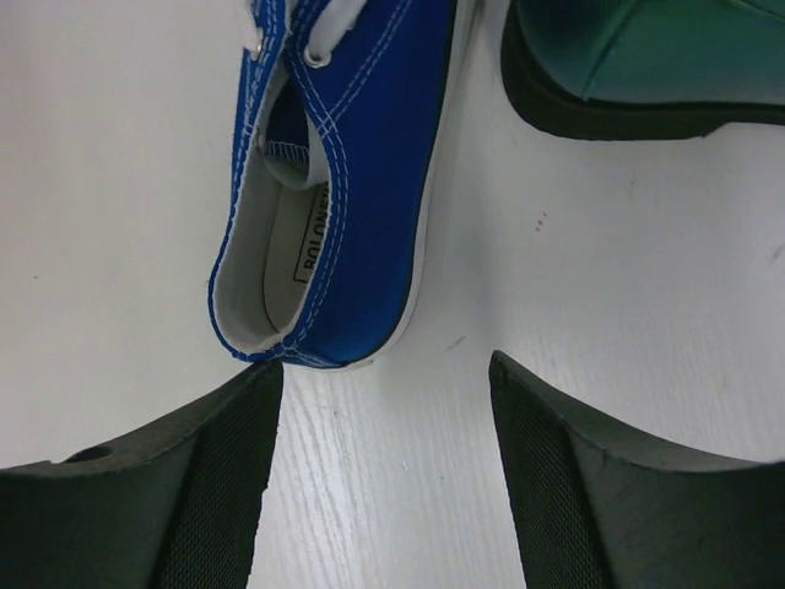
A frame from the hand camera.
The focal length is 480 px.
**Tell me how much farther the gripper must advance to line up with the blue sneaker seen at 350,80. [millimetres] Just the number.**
66

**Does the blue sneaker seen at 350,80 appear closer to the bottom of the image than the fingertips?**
no

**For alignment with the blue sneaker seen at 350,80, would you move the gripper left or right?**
left

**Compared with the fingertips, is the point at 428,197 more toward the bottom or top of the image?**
top

